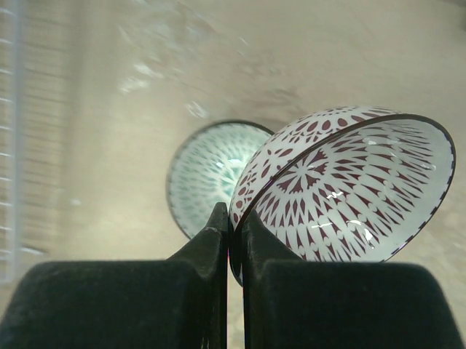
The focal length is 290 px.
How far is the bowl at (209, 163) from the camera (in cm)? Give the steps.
True span ≈ 10.1 cm
Edges: (175, 220), (238, 121)
Span in the image = √((238 − 175)² + (220 − 121)²) = 117 px
Distance = focal length × true span / span in the image = 290 × 10.1 / 117 = 25.0 cm
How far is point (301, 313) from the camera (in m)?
0.031
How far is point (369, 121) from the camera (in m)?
0.105
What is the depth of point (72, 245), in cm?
34.9
